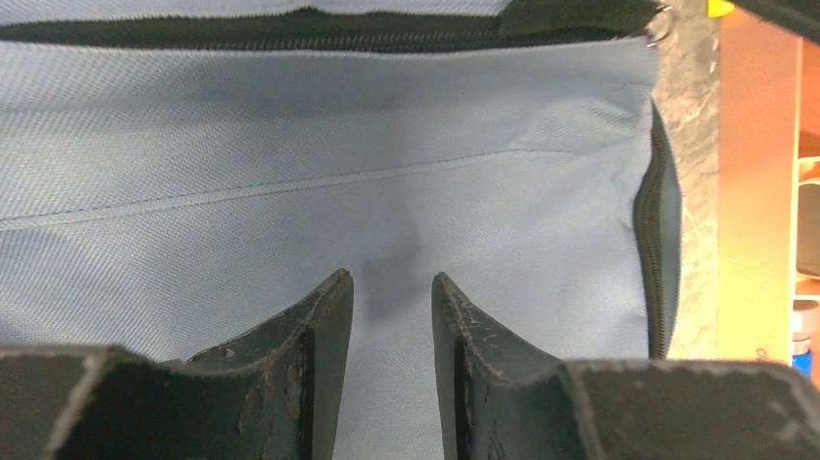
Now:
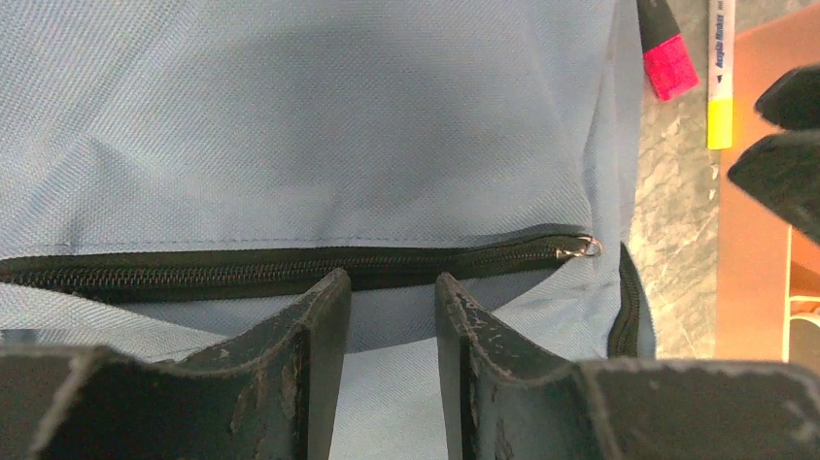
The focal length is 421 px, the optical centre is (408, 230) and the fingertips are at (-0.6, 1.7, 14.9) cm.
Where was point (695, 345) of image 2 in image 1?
[699, 229]
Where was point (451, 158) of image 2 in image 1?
out of view
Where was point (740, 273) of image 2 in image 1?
[744, 146]
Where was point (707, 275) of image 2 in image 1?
[709, 154]
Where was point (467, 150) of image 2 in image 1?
out of view
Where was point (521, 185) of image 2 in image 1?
out of view
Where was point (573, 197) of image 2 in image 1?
out of view
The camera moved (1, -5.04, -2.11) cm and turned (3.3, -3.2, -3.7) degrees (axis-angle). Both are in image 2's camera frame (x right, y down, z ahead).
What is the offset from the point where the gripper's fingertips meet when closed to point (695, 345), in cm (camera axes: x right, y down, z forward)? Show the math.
In image 1: (699, 229)
Lens distortion: small
With the camera's turn undone = (699, 229) rotated by (-3.3, 3.2, 3.7) degrees = (735, 274)
Disparity in y = 274 - 345 = -71 px
Pixels from centre = 274 - 230 = 44 px
Depth = (focal length * move down - pixels from centre * move ahead) / disparity = (421 * (-5.04) - 44 * (-2.11)) / (-71) = (-2121.84 - (-92.84)) / (-71) = -2029 / (-71) = 28.6 cm
Right of the camera: about 19.7 cm
Down from the camera: about 8.0 cm
From the fingertips = (right, down, depth) - fingertips = (19.7, 8.0, 28.6) - (-0.6, 1.7, 14.9) = (20.3, 6.3, 13.7) cm
Between the fingers? no
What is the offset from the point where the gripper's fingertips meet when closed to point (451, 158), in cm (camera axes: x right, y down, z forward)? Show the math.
In image 1: out of view, so can't triangulate
Depth: about 14.0 cm
Right of the camera = (x - centre x) * depth / focal length = (451 - 408) * 14.0 / 421 = 1.4 cm
Down from the camera = (y - centre y) * depth / focal length = (158 - 230) * 14.0 / 421 = -2.4 cm
From the fingertips = (right, down, depth) - fingertips = (1.4, -2.4, 14.0) - (-0.6, 1.7, 14.9) = (2.0, -4.1, -0.9) cm
Between the fingers? no
